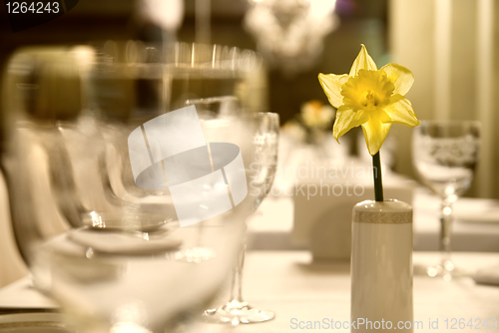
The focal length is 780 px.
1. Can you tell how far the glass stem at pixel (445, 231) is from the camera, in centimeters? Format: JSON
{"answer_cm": 91.3}
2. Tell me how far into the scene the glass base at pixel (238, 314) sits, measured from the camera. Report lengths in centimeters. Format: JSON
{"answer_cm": 70.2}
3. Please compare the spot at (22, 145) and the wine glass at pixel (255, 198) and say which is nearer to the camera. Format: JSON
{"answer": "spot at (22, 145)"}
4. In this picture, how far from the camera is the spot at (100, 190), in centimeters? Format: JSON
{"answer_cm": 48.5}
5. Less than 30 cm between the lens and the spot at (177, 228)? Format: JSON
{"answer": false}
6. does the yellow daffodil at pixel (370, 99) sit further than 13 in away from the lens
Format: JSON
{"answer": true}
